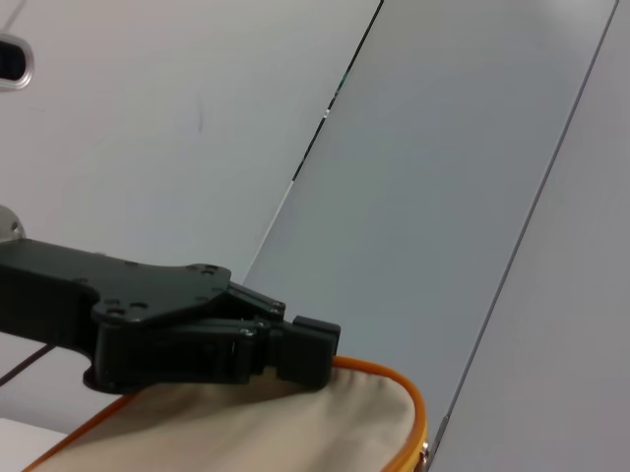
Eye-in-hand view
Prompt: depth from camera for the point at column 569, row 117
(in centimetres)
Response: approximately 64.4 cm

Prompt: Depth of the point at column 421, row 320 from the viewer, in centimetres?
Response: approximately 64.1 cm

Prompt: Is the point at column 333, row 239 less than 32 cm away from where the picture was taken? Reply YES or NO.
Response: NO

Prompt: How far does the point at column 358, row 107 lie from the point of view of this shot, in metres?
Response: approximately 0.861 m

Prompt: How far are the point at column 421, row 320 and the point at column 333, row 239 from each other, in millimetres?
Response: approximately 190 mm

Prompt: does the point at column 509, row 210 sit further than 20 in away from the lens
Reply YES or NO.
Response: YES

